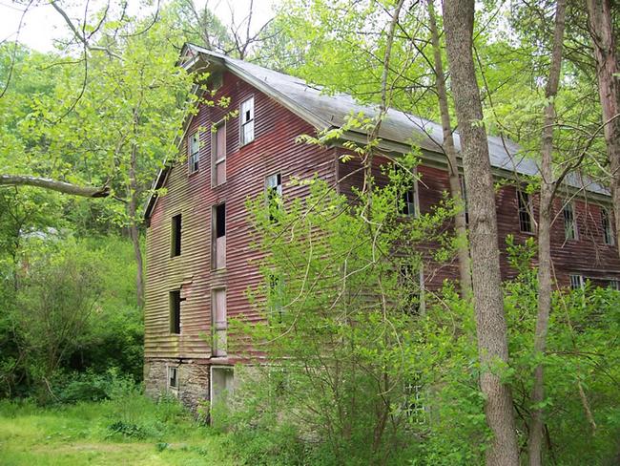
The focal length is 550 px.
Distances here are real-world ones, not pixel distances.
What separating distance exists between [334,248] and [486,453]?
141 inches

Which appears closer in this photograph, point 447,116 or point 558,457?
point 558,457

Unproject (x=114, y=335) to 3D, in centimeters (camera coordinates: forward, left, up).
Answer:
(2284, 806, -423)

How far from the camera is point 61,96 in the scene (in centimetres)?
1163

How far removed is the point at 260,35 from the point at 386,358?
3013 cm

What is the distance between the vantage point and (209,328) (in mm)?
17141

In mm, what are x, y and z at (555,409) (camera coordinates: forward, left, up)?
(6000, -2664, -1909)

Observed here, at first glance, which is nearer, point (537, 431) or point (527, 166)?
point (537, 431)

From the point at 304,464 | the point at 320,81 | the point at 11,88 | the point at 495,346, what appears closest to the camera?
the point at 495,346

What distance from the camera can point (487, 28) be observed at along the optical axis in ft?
41.3

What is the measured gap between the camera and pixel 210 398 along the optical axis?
1664cm

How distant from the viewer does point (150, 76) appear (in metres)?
12.6

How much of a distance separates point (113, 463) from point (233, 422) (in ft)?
14.6

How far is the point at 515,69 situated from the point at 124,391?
15533 mm

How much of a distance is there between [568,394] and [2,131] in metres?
11.5

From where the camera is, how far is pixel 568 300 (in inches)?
254

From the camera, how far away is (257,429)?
28.9 feet

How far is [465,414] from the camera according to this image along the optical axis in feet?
17.5

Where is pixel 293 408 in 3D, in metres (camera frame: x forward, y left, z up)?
(8.50, 0.26, -2.69)

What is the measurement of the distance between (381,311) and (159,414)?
12.3 m

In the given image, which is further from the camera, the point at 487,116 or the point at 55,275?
the point at 55,275

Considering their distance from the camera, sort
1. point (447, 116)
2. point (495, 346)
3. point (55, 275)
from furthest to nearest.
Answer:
point (55, 275) → point (447, 116) → point (495, 346)

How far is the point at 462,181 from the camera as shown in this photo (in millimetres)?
15305
